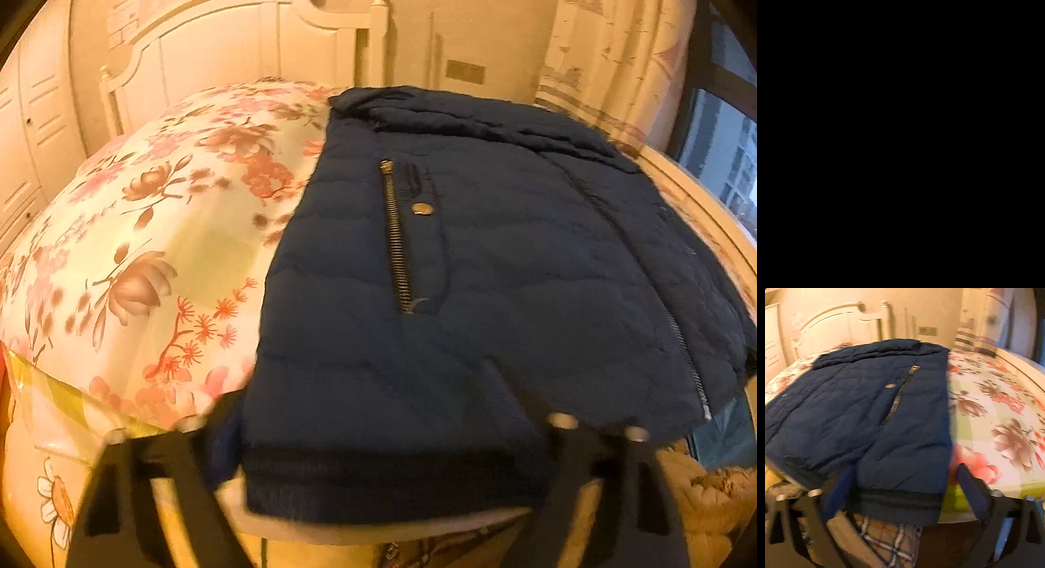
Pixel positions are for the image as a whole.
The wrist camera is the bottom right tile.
Question: Which is nearest the camera out of the bed at (x=1012, y=417) and pixel (x=1009, y=468)?
Answer: pixel (x=1009, y=468)

Question: Is pixel (x=823, y=355) or is pixel (x=869, y=340) the farther one from the camera?
Answer: pixel (x=869, y=340)

Question: Which object has the greater depth, pixel (x=921, y=494) or pixel (x=1005, y=402)?
Answer: pixel (x=1005, y=402)

Question: Depth check: which is nearer the camera, pixel (x=878, y=366) or pixel (x=939, y=475)?
Answer: pixel (x=939, y=475)

